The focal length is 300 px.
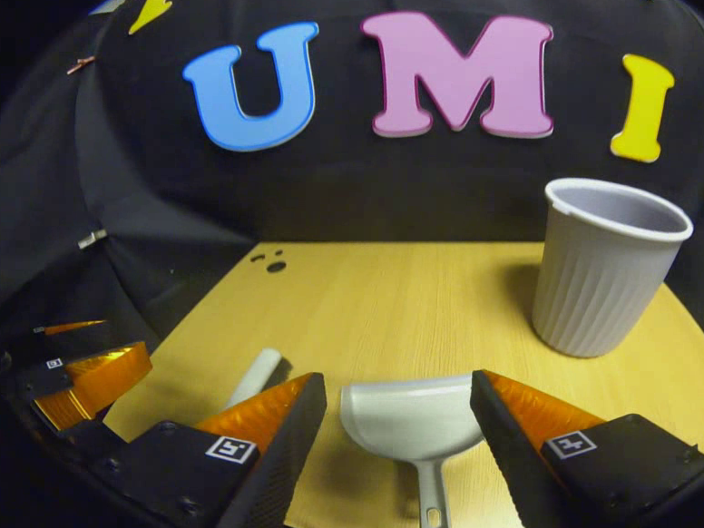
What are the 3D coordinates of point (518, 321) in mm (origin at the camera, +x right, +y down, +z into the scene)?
(246, 102, 376)

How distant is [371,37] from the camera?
11.35 inches

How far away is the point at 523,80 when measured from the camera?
272mm

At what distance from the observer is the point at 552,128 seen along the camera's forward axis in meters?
0.312

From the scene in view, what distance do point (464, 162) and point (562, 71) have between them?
24.2cm

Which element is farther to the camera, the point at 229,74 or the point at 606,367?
the point at 229,74

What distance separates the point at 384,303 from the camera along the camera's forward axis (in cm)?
47.7

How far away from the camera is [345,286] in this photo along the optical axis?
1.758ft

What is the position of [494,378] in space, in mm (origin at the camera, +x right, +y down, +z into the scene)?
(66, 64, 117)

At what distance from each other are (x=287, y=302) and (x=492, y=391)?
0.451 m

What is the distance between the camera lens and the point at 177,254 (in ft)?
2.124

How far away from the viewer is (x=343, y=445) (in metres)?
0.266

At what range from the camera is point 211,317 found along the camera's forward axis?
0.509 m

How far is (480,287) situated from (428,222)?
16.1cm

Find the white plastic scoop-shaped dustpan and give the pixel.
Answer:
(413, 420)

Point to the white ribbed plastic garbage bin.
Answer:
(603,270)

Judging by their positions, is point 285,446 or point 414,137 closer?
point 285,446

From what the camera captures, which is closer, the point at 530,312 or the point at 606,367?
the point at 606,367

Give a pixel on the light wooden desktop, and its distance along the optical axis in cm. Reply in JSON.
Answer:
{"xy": [393, 302], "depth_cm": 47.5}

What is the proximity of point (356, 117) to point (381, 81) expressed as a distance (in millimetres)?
77
